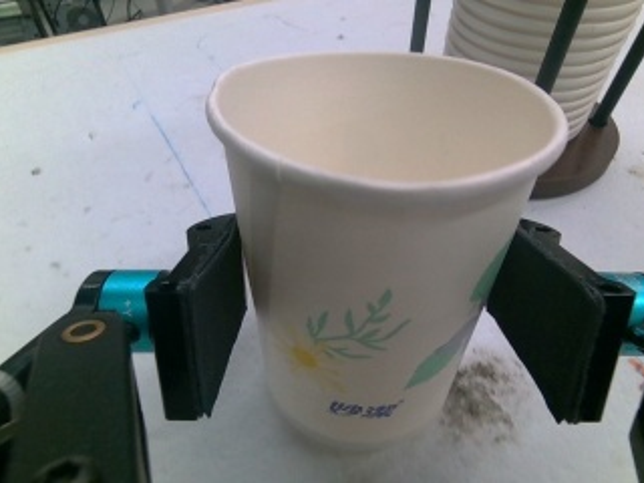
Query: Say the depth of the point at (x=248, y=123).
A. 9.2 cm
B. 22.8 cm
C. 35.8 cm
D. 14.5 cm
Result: A
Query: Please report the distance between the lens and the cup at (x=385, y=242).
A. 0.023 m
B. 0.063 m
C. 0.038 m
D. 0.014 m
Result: B
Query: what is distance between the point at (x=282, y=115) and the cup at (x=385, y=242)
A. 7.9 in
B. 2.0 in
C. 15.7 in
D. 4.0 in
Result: B
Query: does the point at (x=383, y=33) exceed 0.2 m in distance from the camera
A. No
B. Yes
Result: B
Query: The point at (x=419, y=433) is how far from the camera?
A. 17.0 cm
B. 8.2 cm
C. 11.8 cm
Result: C
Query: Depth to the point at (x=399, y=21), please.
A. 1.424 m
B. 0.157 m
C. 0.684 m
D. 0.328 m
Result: D
